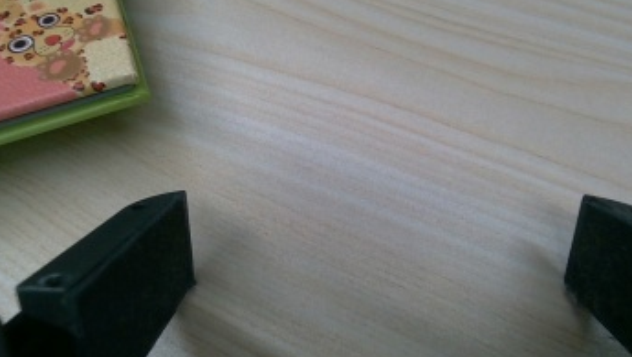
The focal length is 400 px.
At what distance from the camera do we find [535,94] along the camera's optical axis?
11.6 cm

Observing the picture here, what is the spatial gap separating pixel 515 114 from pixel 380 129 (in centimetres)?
4.0

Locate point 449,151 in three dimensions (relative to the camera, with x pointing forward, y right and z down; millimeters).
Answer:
(108, 37, -8)

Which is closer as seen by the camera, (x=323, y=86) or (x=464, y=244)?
(x=464, y=244)

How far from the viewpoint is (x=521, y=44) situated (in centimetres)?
12.7

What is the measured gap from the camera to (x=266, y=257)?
97 mm

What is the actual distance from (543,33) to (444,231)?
0.272 ft

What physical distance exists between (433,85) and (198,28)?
0.264 ft

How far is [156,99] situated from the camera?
0.12 metres

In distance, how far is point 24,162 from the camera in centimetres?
11.4

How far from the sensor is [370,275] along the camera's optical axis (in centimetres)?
9.4

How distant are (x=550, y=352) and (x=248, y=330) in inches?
2.62

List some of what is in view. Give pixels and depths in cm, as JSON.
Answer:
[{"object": "green-edged book", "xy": [33, 50], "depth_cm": 9.6}]

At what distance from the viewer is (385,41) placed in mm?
131

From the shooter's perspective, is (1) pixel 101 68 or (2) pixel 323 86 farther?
(2) pixel 323 86

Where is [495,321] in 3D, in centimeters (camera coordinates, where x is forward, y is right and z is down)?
(8.7, 4.0, 3.2)

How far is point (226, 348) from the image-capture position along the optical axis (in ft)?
0.29
